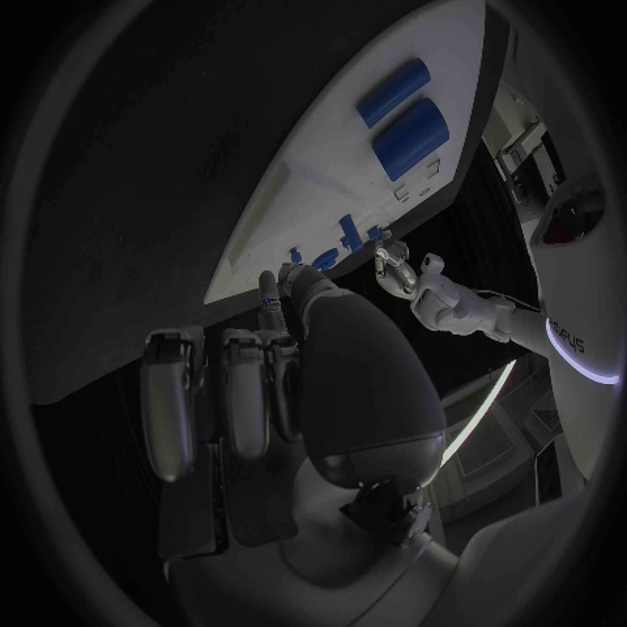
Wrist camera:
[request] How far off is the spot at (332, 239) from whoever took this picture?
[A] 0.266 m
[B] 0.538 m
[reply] A
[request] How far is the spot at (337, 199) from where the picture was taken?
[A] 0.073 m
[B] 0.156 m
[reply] B
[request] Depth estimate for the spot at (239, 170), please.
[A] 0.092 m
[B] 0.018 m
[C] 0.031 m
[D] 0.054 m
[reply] A
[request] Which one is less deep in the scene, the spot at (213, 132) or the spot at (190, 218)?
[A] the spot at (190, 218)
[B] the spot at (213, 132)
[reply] B
